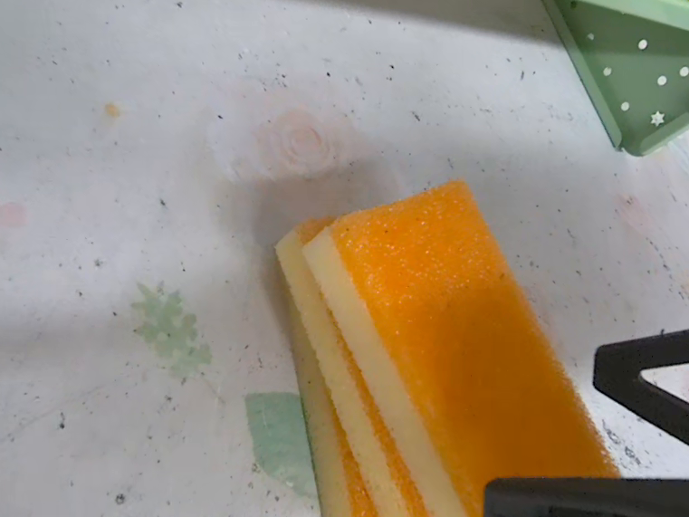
**Question:** Check whether the point at x=332, y=282 lies at a greater depth than the point at x=277, y=353.
[A] Yes [B] No
**Answer:** B

**Question:** Depth estimate for the point at x=108, y=55, please.
[A] 0.241m [B] 0.160m [C] 0.362m [D] 0.545m
**Answer:** A

**Question:** What is the depth separation between the point at x=339, y=349 and the point at x=255, y=129, the farther of the two?
[A] 0.036m [B] 0.019m [C] 0.068m [D] 0.128m
**Answer:** C

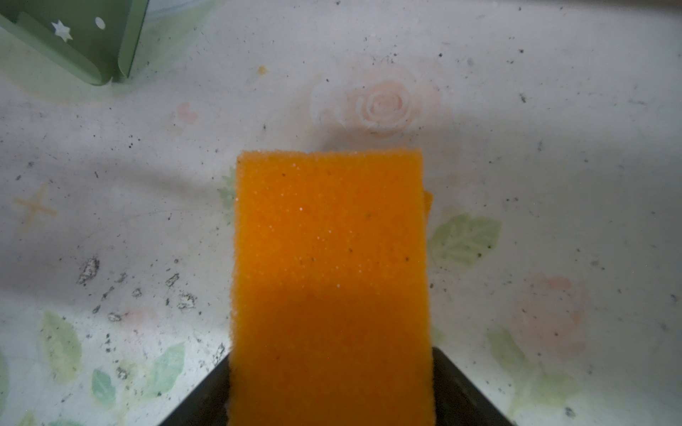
**Question:** Depth estimate for the point at x=534, y=230, please.
[A] 0.018m [B] 0.143m [C] 0.072m [D] 0.037m
**Answer:** B

**Question:** What is the depth separation between the point at x=470, y=193 and the point at x=199, y=31, the farther of the two? Report lengths in m.
**Answer:** 0.024m

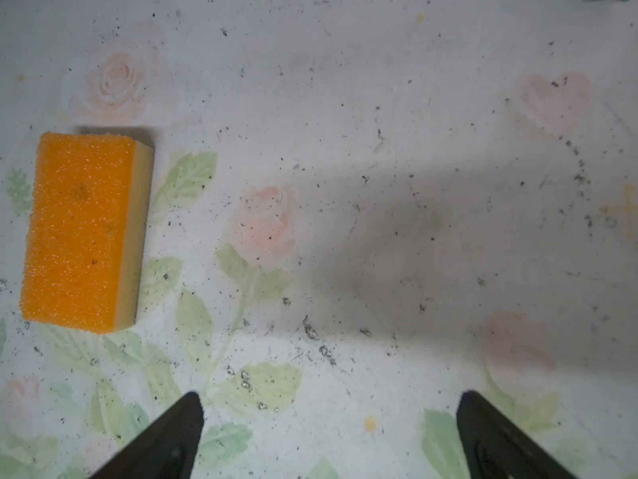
**Question:** Depth estimate for the point at x=340, y=157, please.
[A] 0.551m [B] 0.167m [C] 0.303m
**Answer:** B

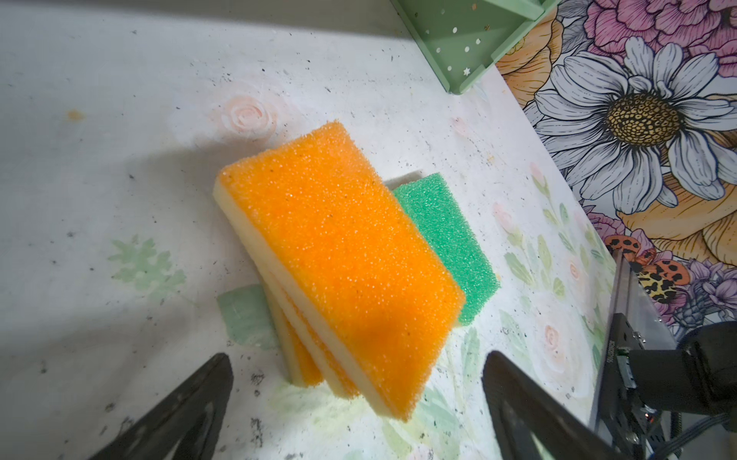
**Question:** Depth estimate for the point at x=277, y=317, please.
[A] 0.220m [B] 0.141m
**Answer:** B

